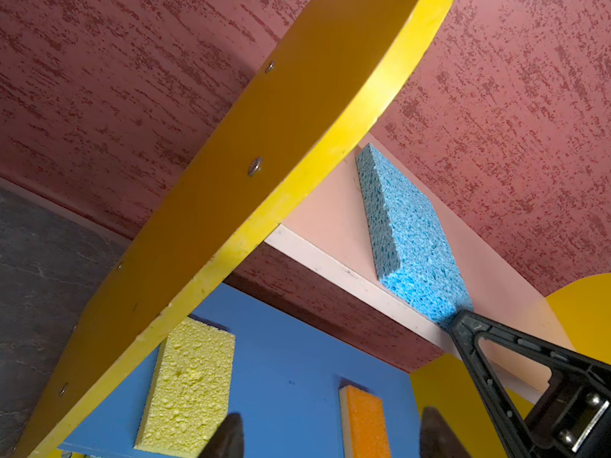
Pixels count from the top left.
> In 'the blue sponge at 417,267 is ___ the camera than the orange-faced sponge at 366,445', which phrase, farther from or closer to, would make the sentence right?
Closer to.
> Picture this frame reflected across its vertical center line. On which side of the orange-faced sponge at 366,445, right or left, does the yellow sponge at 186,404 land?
Right.
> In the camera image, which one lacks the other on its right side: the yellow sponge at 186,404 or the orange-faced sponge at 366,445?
The orange-faced sponge.
